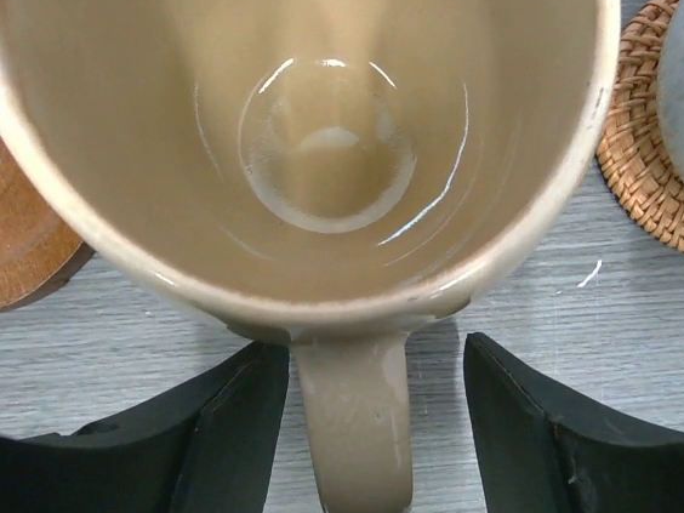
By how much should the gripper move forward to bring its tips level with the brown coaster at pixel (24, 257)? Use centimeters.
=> approximately 1.6 cm
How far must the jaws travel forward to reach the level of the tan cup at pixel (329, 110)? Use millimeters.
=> approximately 53 mm
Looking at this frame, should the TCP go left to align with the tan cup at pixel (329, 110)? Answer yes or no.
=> yes
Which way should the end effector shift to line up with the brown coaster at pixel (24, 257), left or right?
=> left
